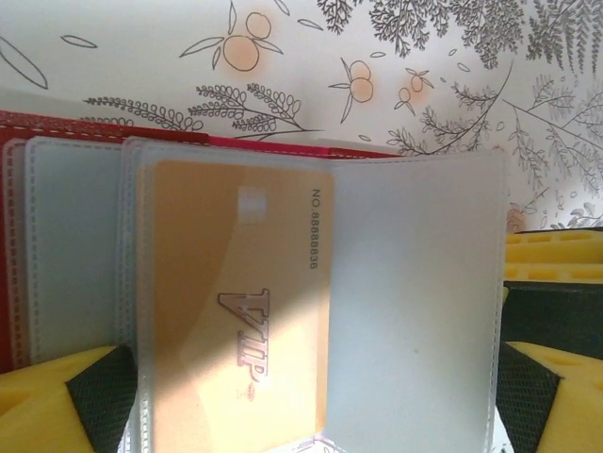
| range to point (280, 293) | 106 millimeters |
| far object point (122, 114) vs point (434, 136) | point (434, 136) |
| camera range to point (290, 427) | 113 millimeters |
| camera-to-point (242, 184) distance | 97 millimeters |
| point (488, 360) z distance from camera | 87 millimeters |
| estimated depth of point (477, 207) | 87 millimeters |
